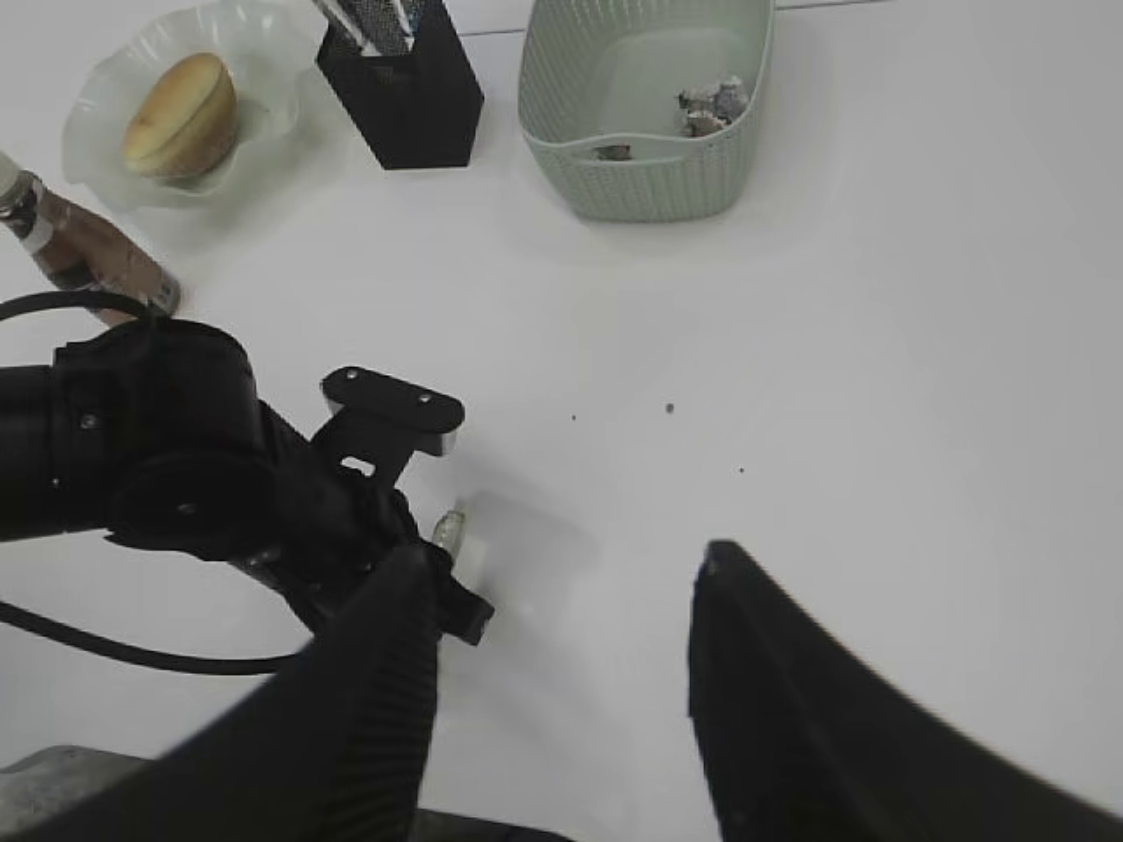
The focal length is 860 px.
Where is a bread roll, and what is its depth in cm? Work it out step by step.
Position in the image: (181, 132)
Opposite edges: (153, 176), (226, 66)
Size in pixels = √((226 − 153)² + (176 − 66)²) = 132 px
Real size ≈ 10.8 cm
Distance = focal length × real size ÷ size in pixels = 860 × 10.8 ÷ 132 = 70.4 cm
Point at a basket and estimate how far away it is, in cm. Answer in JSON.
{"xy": [606, 62], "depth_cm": 66.5}
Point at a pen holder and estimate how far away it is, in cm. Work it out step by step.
Position in the image: (414, 104)
Opposite edges: (351, 116), (469, 66)
Size in pixels = √((469 − 351)² + (116 − 66)²) = 128 px
Real size ≈ 9.5 cm
Distance = focal length × real size ÷ size in pixels = 860 × 9.5 ÷ 128 = 63.8 cm
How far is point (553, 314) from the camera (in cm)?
57.7
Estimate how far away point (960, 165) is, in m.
0.553
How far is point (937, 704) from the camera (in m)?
0.422
